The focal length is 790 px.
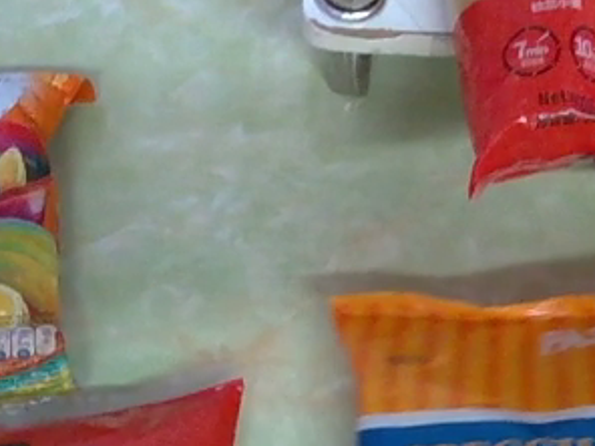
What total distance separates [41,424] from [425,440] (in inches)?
5.61

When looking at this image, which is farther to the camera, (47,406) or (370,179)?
(370,179)

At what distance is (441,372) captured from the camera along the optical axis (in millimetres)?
287

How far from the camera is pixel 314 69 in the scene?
0.397m

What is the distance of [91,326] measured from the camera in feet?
1.139

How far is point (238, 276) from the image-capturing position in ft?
1.162

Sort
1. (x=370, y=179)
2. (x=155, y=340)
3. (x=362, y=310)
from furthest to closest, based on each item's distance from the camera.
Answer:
(x=370, y=179), (x=155, y=340), (x=362, y=310)

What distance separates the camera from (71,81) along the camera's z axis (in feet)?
1.214

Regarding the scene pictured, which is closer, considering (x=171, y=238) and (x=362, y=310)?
(x=362, y=310)

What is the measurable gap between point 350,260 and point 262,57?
0.381 feet

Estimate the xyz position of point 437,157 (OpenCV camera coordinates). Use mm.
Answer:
(67, -31, 375)

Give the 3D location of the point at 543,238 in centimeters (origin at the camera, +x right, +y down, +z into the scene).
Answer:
(11.4, 0.7, 35.6)

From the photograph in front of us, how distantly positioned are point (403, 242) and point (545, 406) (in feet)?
0.374

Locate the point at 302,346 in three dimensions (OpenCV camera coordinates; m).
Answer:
(0.003, 0.052, 0.340)

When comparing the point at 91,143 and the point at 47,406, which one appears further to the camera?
the point at 91,143

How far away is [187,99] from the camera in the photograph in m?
0.391

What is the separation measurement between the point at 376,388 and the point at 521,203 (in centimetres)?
12.7

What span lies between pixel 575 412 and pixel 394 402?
64mm

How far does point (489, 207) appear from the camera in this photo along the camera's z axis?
363 millimetres

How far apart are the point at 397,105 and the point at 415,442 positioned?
0.176 meters

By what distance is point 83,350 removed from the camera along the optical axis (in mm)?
343

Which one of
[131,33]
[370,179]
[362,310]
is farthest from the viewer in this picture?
[131,33]

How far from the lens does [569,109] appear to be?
0.854 ft
